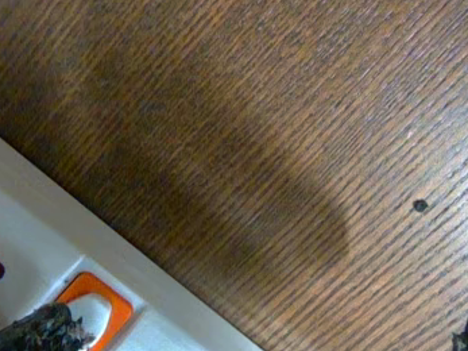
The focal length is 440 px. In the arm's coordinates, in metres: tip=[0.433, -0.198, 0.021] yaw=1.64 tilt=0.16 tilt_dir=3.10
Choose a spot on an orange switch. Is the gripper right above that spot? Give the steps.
Orange switch: at (96, 309)
Spot straight below the gripper: (268, 262)
Error right in the image ≈ -0.040 m
Error up in the image ≈ 0.000 m
Image right, in the arm's axes = (cos(yaw), sin(yaw)) = (cos(1.64), sin(1.64)) = (-0.069, 0.998)
Image up, in the arm's axes = (-sin(yaw), cos(yaw)) = (-0.998, -0.069)
Move = error right × image right + error up × image up = -0.040 × (-0.069, 0.998) + 0.000 × (-0.998, -0.069) = (0.003, -0.040) m
New position = tip + move = (0.433, -0.198) + (0.003, -0.040) = (0.436, -0.238) m
Distance to move = √(0.003² + (-0.040)²) = 0.040 m
Lined up (within 0.02 m)? 0.040 ≥ 0.02, so no
